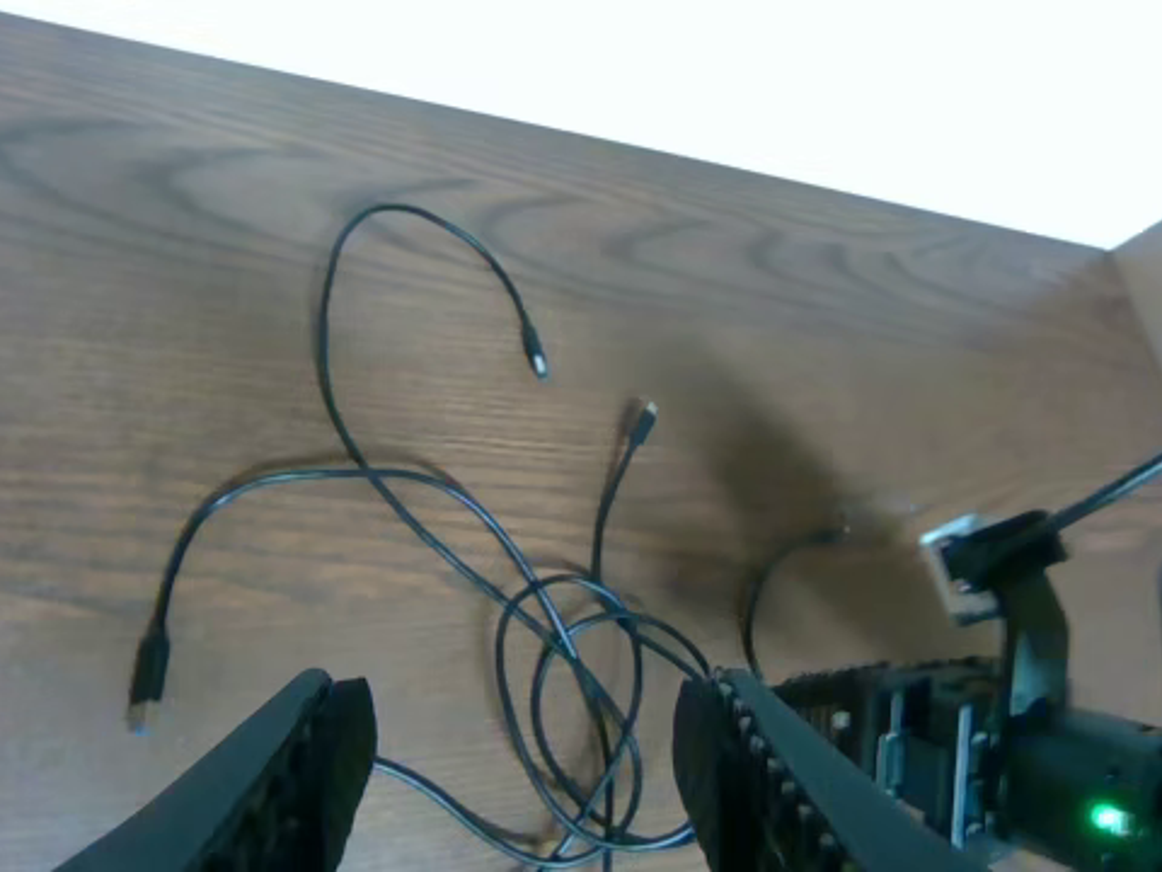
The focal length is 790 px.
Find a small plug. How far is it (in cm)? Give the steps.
Location: (148, 674)
Endpoints: (139, 733), (156, 628)
Apparent size = √((156 - 139)² + (733 - 628)²) = 106 px
True size ≈ 4.6 cm
Depth = focal length × true size / apparent size = 790 × 4.6 / 106 = 34.3 cm
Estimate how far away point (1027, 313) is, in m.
0.784
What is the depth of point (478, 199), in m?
0.544
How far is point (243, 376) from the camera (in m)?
0.428
